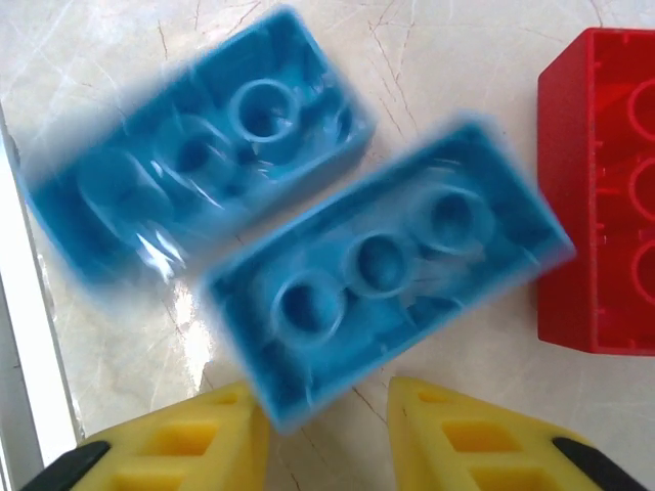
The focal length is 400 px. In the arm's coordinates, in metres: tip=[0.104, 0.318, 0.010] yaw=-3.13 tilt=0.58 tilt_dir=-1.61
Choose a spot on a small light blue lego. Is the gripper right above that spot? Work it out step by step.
Small light blue lego: pixel (444, 229)
Going straight down, the gripper lands at: (328, 396)
Error right in the picture ≈ 0.021 m
Error up in the picture ≈ 0.037 m
Picture right, in the arm's axes = (cos(yaw), sin(yaw)) = (cos(-3.13), sin(-3.13)) = (-1.000, -0.012)
Picture up, in the arm's axes = (-sin(yaw), cos(yaw)) = (0.012, -1.000)
Move = error right * picture right + error up * picture up = 0.021 * (-1.000, -0.012) + 0.037 * (0.012, -1.000) = (-0.021, -0.037) m
New position = tip + move = (0.104, 0.318) + (-0.021, -0.037) = (0.083, 0.281) m
Length of the move = sqrt((-0.021)^2 + (-0.037)^2) = 0.043 m
Lined up (within 0.02 m)? 0.043 >= 0.02, so no
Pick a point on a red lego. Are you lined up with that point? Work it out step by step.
Red lego: pixel (597, 91)
Going straight down, the gripper lands at: (328, 396)
Error right in the picture ≈ 0.054 m
Error up in the picture ≈ 0.064 m
Picture right, in the arm's axes = (cos(yaw), sin(yaw)) = (cos(-3.13), sin(-3.13)) = (-1.000, -0.012)
Picture up, in the arm's axes = (-sin(yaw), cos(yaw)) = (0.012, -1.000)
Move = error right * picture right + error up * picture up = 0.054 * (-1.000, -0.012) + 0.064 * (0.012, -1.000) = (-0.053, -0.065) m
New position = tip + move = (0.104, 0.318) + (-0.053, -0.065) = (0.051, 0.253) m
Length of the move = sqrt((-0.053)^2 + (-0.065)^2) = 0.084 m
Lined up (within 0.02 m)? 0.084 >= 0.02, so no
